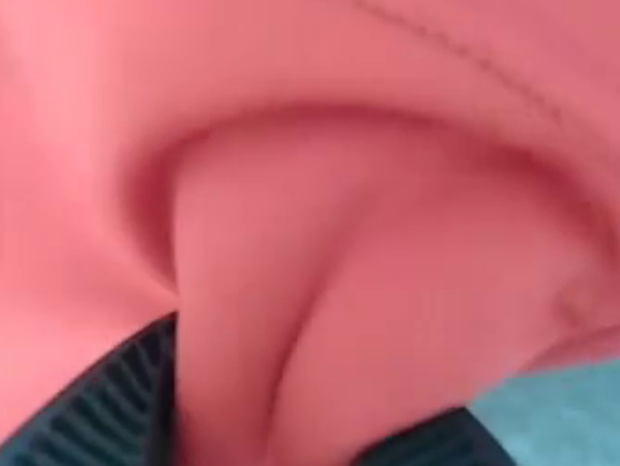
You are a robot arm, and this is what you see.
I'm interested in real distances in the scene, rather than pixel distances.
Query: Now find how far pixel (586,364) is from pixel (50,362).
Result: 4.4 in
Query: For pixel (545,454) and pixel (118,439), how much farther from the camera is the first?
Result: 3.4 in
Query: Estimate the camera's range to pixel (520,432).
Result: 7.4 in
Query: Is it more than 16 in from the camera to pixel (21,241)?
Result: No
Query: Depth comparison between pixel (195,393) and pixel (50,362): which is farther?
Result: Pixel (50,362)
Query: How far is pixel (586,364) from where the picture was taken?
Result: 7.0 in
